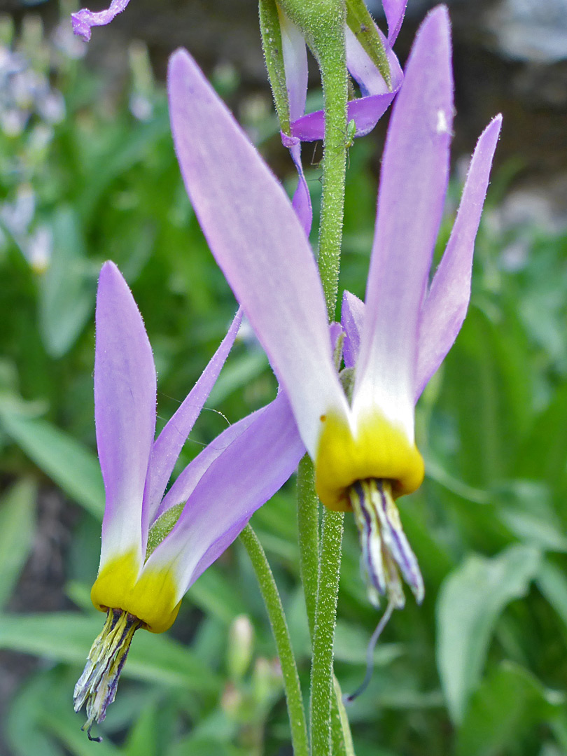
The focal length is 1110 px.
What is the depth value of the purple flower at column 395, row 288 (mm)? I'd estimate 57 millimeters.
What's the depth to the dried stamen tip at column 105, row 667 (mm)? Estimated at 63 millimeters.
What is the distance between the yellow corolla tube at column 364, row 459 and the purple flower at column 395, row 288, measured point to point (mm)? approx 9 millimeters
The spot at column 136, row 486: less than 110 millimeters from camera? yes
From the camera, how far is the yellow corolla tube at column 364, row 459 (mm)? Looks like 57 millimeters.
Please verify whether the lens is less than 40 millimeters from the reflexed petal at column 407, row 227. no
Say the depth of the spot at column 315, row 383. (in mm) Approximately 57 millimeters.
Measure the straight-line distance from the reflexed petal at column 407, row 227 to the dried stamen tip at column 105, row 667. (in mm) That's roughly 30 millimeters.
